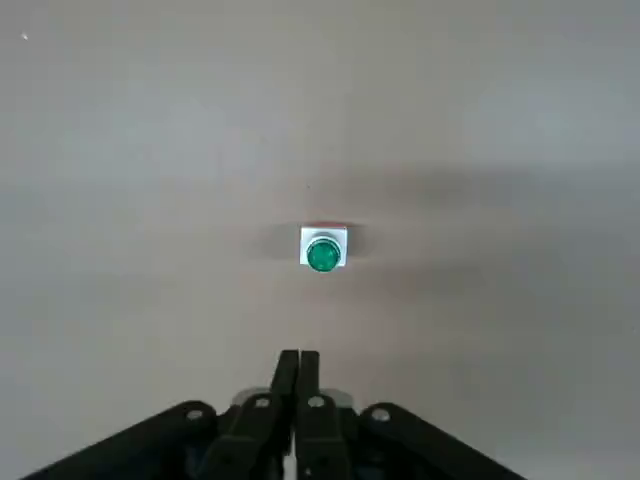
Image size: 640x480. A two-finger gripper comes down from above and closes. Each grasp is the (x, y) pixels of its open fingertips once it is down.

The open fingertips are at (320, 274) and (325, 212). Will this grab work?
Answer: Yes

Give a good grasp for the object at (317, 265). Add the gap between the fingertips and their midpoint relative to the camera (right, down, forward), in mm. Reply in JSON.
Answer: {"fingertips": [[287, 244], [359, 247]], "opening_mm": 58, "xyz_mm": [2, 0, 314]}

